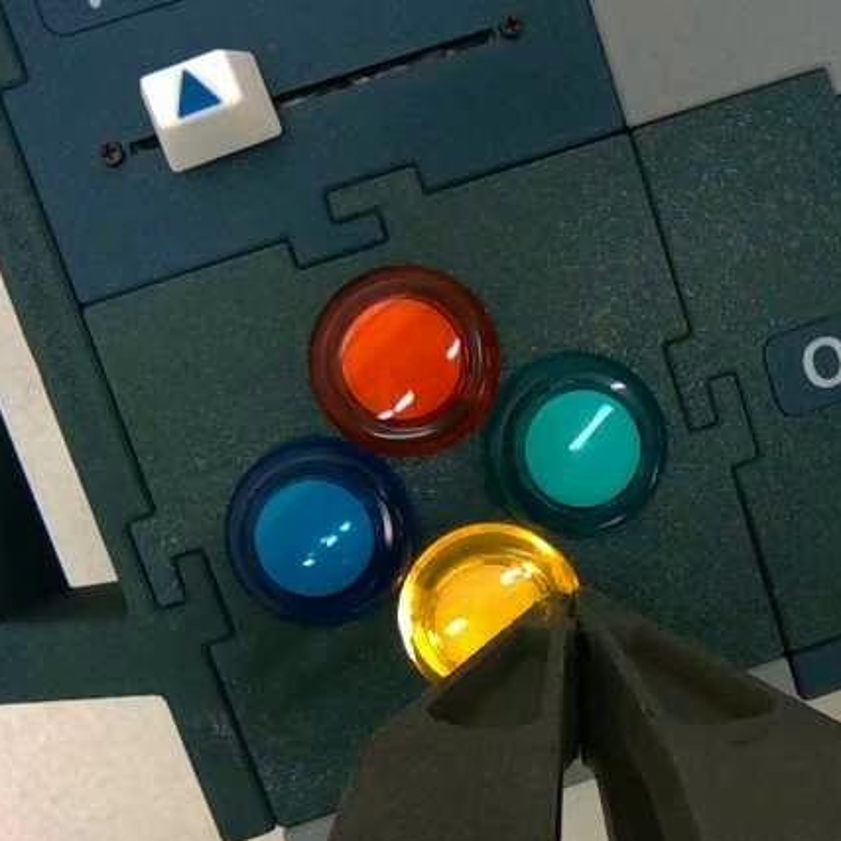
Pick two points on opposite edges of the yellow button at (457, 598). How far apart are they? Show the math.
Physical size ≈ 3.1 cm
Opposite edges: (402, 635), (547, 539)
Size in pixels = sqrt((547 - 402)^2 + (635 - 539)^2) = 174 px
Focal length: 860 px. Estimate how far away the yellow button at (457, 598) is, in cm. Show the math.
Depth = focal length * physical size / size in pixels = 860 * 3.1 / 174 = 15.3 cm
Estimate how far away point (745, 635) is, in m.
0.158
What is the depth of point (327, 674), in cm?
15.4
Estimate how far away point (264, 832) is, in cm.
15.6
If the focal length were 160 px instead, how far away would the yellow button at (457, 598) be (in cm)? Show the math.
Depth = focal length * physical size / size in pixels = 160 * 3.1 / 174 = 2.9 cm
